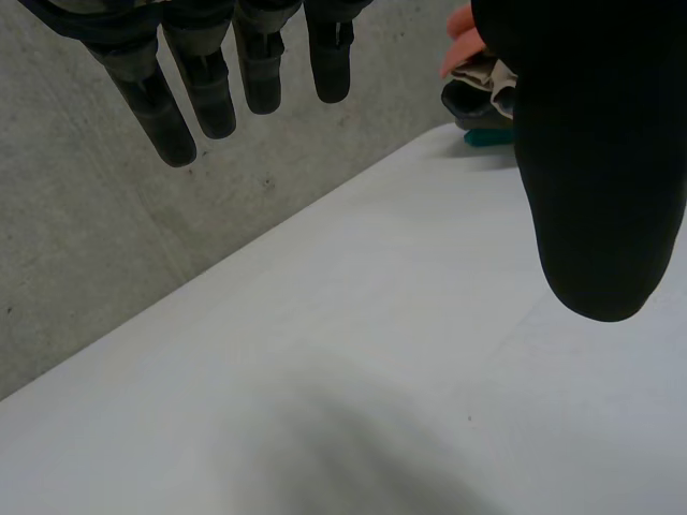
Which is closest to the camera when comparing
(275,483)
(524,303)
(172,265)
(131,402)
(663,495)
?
(663,495)

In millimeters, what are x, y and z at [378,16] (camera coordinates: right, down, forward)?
(69, -498, 851)

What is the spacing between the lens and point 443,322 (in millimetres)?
325

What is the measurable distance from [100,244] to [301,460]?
0.506m

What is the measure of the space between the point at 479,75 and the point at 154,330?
0.553m

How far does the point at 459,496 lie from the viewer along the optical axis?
20.4cm

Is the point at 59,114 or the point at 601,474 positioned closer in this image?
the point at 601,474

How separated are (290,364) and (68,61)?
0.530 metres

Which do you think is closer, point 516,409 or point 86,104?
point 516,409

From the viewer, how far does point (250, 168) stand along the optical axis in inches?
28.93

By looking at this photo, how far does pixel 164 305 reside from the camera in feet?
2.093

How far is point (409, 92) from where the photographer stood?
92.3cm

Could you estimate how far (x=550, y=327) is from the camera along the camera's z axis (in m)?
0.277

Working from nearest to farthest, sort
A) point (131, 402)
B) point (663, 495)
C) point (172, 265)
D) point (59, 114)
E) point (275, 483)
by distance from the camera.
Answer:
point (663, 495) → point (275, 483) → point (131, 402) → point (59, 114) → point (172, 265)

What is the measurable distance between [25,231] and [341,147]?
539 millimetres

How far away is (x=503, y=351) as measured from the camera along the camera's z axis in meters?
0.275

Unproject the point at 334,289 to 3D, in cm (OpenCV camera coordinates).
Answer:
(-1.1, 3.0, 44.5)

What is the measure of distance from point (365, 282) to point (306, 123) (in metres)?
0.463

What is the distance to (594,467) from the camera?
0.192 metres

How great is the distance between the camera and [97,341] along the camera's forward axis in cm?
62.2

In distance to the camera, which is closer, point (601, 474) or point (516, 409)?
point (601, 474)

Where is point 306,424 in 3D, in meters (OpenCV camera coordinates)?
(-0.026, 0.112, 0.288)

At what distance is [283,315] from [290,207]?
38.7 cm
